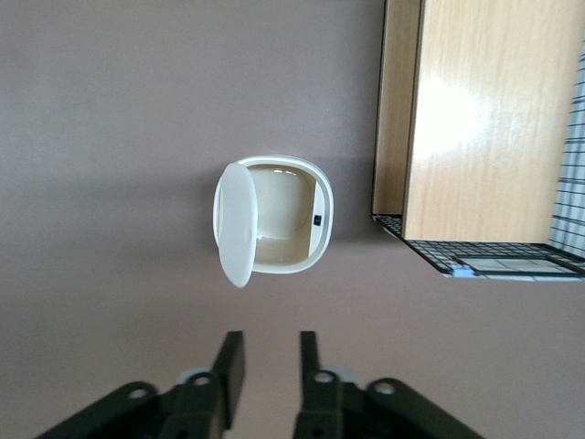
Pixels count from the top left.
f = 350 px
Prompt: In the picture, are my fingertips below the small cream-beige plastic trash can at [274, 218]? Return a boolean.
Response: True.

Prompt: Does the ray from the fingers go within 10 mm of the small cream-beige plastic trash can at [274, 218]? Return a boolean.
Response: False

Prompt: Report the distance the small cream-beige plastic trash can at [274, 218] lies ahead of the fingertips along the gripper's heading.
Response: 0.357 m forward.

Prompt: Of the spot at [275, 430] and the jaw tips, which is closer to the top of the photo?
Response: The jaw tips.

